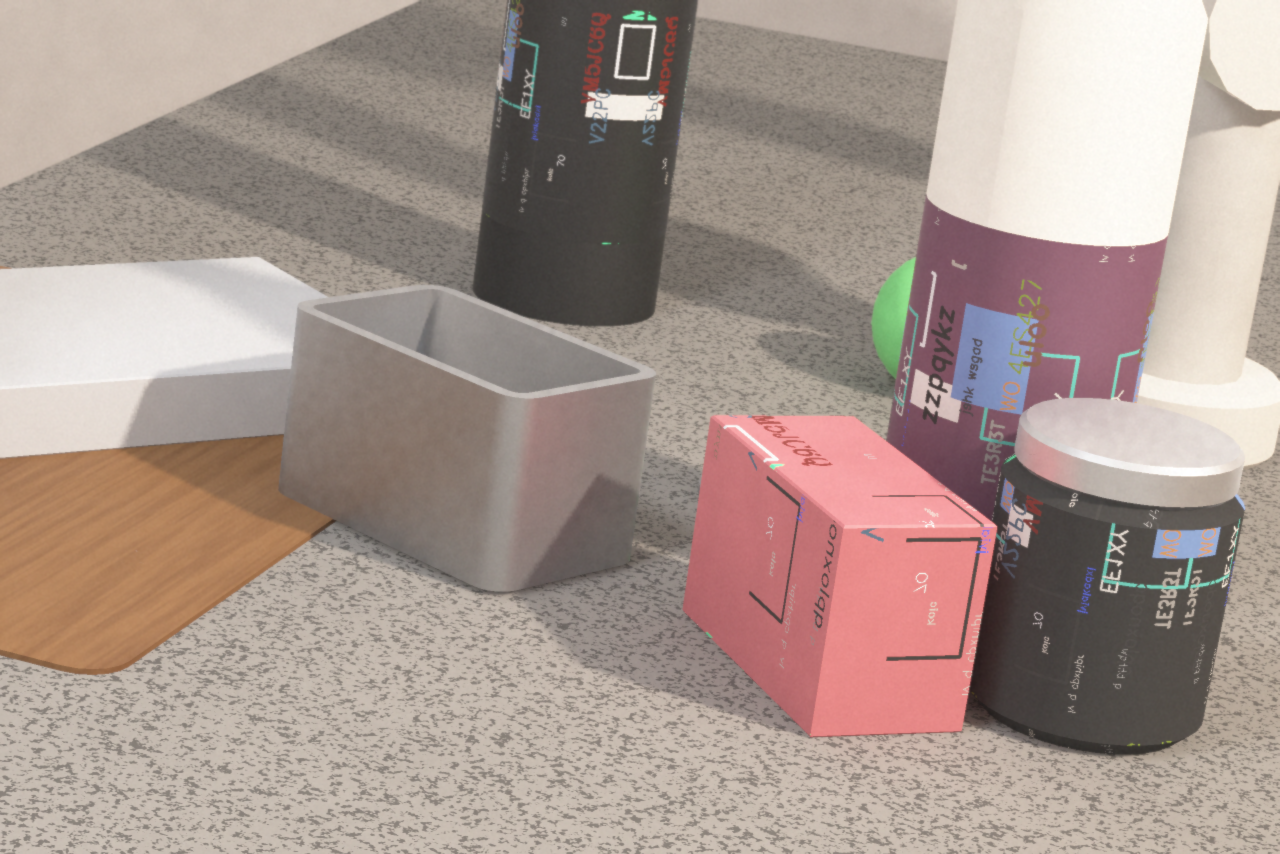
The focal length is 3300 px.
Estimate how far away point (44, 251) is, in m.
1.535
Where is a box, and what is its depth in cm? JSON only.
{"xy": [838, 574], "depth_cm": 107.8}
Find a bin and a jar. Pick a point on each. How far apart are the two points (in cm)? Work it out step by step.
Bin: at (465, 436), depth ≈ 117.6 cm
Jar: at (1108, 575), depth ≈ 109.2 cm
Difference across the image ≈ 22.2 cm
Depth difference = 117.6 - 109.2 = 8.4 cm
Total distance = sqrt(difference across the image^2 + depth difference^2) = sqrt(22.2^2 + 8.4^2) = 23.7 cm
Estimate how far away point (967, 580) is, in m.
1.098
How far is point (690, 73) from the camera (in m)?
2.137
